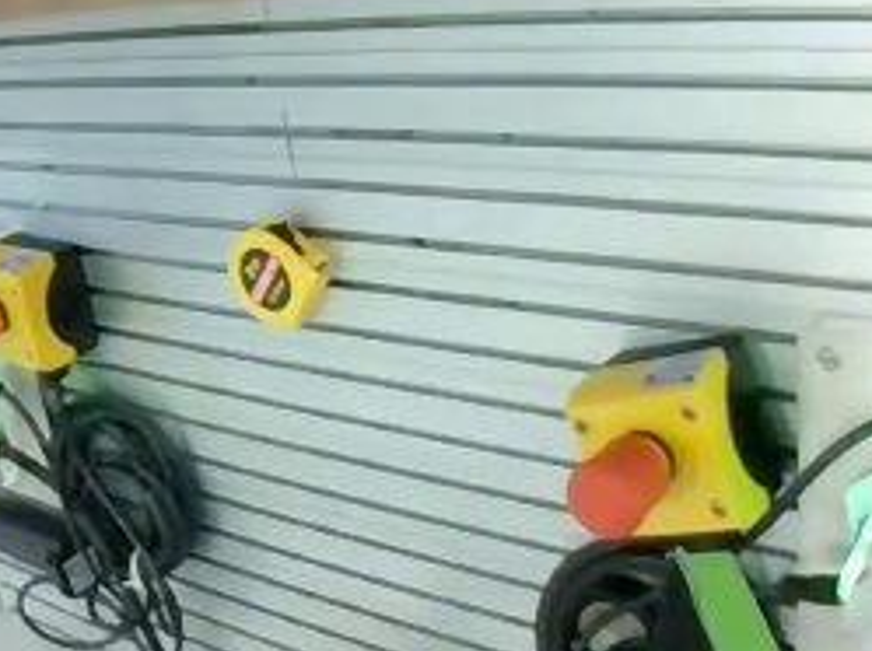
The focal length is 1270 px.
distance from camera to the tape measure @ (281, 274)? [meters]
Approximately 0.730 m.
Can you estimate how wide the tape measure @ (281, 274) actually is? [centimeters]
The tape measure @ (281, 274): about 6.1 cm.
